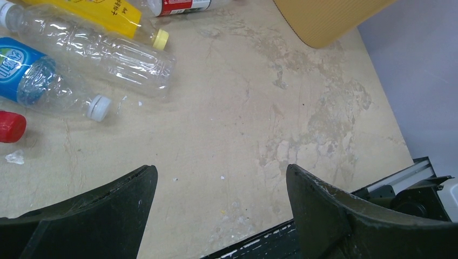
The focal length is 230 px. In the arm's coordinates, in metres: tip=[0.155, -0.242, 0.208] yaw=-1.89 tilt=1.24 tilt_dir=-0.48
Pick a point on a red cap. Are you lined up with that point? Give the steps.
Red cap: pixel (13, 122)
Going straight down, the gripper lands at: (163, 195)
Error right in the image ≈ -0.164 m
Error up in the image ≈ 0.060 m
Image right, in the arm's axes = (cos(yaw), sin(yaw)) = (cos(-1.89), sin(-1.89)) = (-0.314, -0.949)
Image up, in the arm's axes = (-sin(yaw), cos(yaw)) = (0.949, -0.314)
Move = error right · image right + error up · image up = -0.164 · (-0.314, -0.949) + 0.060 · (0.949, -0.314) = (0.108, 0.137) m
New position = tip + move = (0.155, -0.242) + (0.108, 0.137) = (0.263, -0.105) m
Length of the move = √(0.108² + 0.137²) = 0.174 m
Lined up (within 0.02 m)? 0.174 ≥ 0.02, so no
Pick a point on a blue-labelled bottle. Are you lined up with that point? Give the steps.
Blue-labelled bottle: pixel (40, 83)
Going straight down, the gripper lands at: (163, 195)
Error right in the image ≈ -0.150 m
Error up in the image ≈ 0.102 m
Image right, in the arm's axes = (cos(yaw), sin(yaw)) = (cos(-1.89), sin(-1.89)) = (-0.314, -0.949)
Image up, in the arm's axes = (-sin(yaw), cos(yaw)) = (0.949, -0.314)
Move = error right · image right + error up · image up = -0.150 · (-0.314, -0.949) + 0.102 · (0.949, -0.314) = (0.144, 0.110) m
New position = tip + move = (0.155, -0.242) + (0.144, 0.110) = (0.299, -0.132) m
Length of the move = √(0.144² + 0.110²) = 0.181 m
Lined up (within 0.02 m)? 0.181 ≥ 0.02, so no
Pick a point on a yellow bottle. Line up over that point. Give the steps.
Yellow bottle: pixel (113, 13)
Going straight down, the gripper lands at: (163, 195)
Error right in the image ≈ -0.100 m
Error up in the image ≈ 0.223 m
Image right, in the arm's axes = (cos(yaw), sin(yaw)) = (cos(-1.89), sin(-1.89)) = (-0.314, -0.949)
Image up, in the arm's axes = (-sin(yaw), cos(yaw)) = (0.949, -0.314)
Move = error right · image right + error up · image up = -0.100 · (-0.314, -0.949) + 0.223 · (0.949, -0.314) = (0.243, 0.025) m
New position = tip + move = (0.155, -0.242) + (0.243, 0.025) = (0.398, -0.217) m
Length of the move = √(0.243² + 0.025²) = 0.244 m
Lined up already (within 0.02 m)? 0.244 ≥ 0.02, so no
